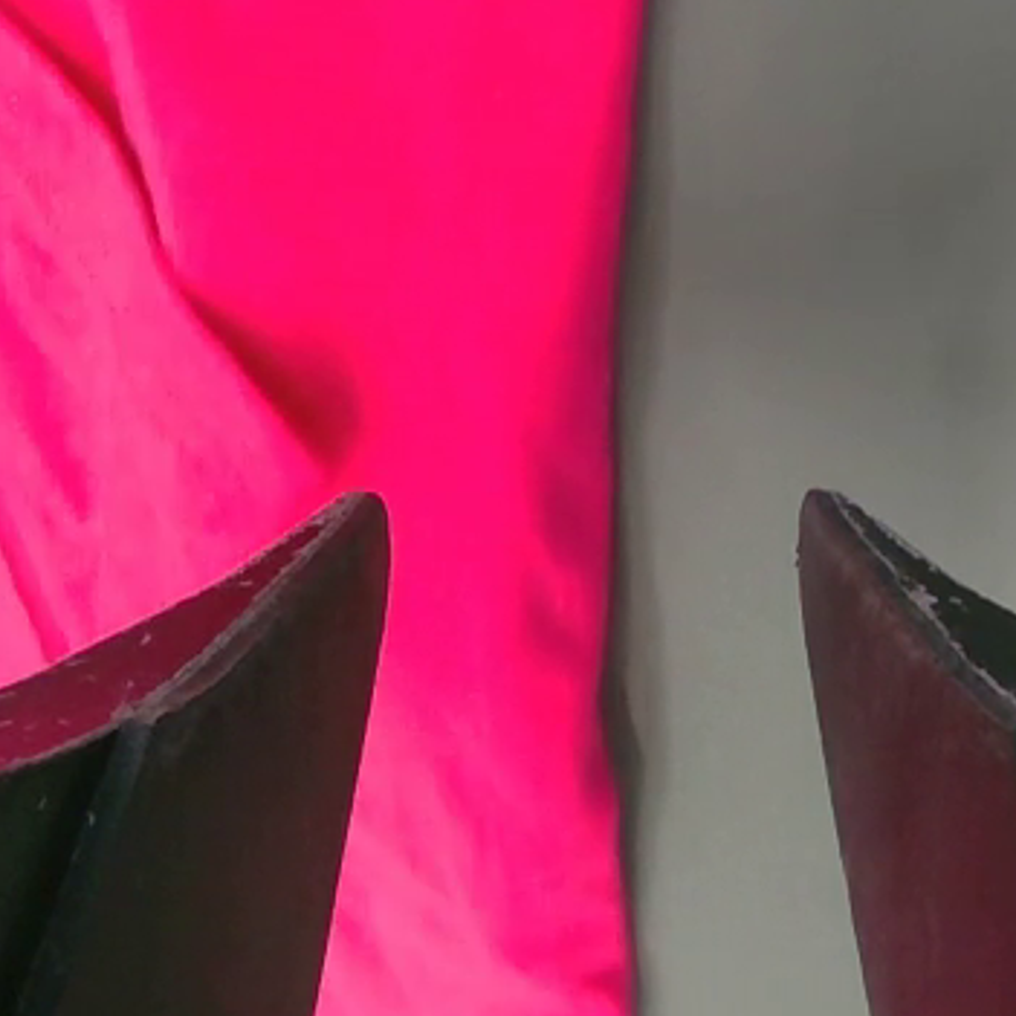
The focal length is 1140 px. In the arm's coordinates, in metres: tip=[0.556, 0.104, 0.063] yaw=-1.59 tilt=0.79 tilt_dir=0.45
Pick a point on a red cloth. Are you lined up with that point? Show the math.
Red cloth: at (166, 47)
Going straight down, the gripper lands at: (691, 447)
Gap right in the image ≈ -0.072 m
Gap up in the image ≈ 0.062 m
Image right, in the arm's axes = (cos(yaw), sin(yaw)) = (cos(-1.59), sin(-1.59)) = (-0.019, -1.000)
Image up, in the arm's axes = (-sin(yaw), cos(yaw)) = (1.000, -0.019)
Move = gap right × image right + gap up × image up = -0.072 × (-0.019, -1.000) + 0.062 × (1.000, -0.019) = (0.063, 0.071) m
New position = tip + move = (0.556, 0.104) + (0.063, 0.071) = (0.619, 0.175) m
Distance to move = √(0.063² + 0.071²) = 0.095 m
Lined up (within 0.02 m)? 0.095 ≥ 0.02, so no
